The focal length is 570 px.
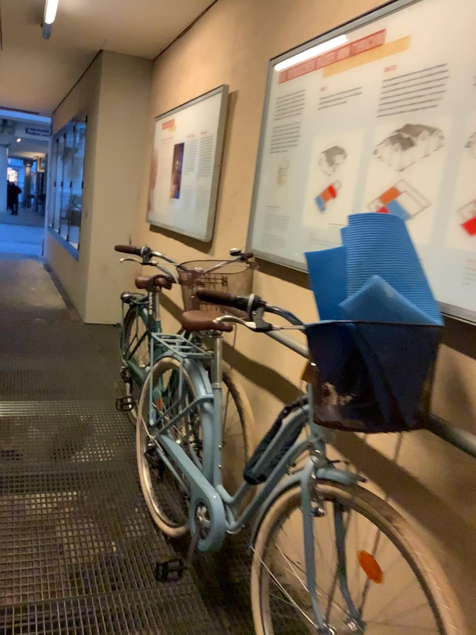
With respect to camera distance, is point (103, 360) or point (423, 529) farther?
point (103, 360)

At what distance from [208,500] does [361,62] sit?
1551 mm

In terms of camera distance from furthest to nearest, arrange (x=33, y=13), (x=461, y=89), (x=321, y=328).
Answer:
(x=33, y=13) > (x=461, y=89) > (x=321, y=328)

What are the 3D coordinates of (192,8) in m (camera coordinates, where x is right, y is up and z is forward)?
(-0.31, 2.11, 3.87)

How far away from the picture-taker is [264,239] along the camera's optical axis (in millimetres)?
2655

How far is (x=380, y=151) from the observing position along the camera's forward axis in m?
1.79

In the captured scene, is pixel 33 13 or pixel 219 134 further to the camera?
pixel 33 13

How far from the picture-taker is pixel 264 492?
5.41ft

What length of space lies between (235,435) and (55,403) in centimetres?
162

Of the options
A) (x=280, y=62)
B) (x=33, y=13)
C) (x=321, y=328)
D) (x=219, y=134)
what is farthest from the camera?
(x=33, y=13)

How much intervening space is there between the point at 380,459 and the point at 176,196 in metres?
2.92

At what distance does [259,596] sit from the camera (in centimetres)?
161

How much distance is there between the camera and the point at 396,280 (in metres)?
1.36

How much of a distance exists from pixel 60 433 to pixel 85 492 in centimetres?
61

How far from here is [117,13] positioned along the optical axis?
4.05 metres

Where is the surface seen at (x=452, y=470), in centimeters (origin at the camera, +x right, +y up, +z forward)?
(56, -40, 149)

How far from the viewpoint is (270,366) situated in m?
2.45

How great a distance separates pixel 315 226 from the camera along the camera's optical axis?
86.0 inches

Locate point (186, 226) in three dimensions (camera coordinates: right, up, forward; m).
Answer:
(-0.35, 0.62, 3.88)

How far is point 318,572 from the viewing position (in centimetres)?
161

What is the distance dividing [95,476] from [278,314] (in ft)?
4.05

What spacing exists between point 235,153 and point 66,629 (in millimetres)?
2371

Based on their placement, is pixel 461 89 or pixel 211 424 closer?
pixel 461 89
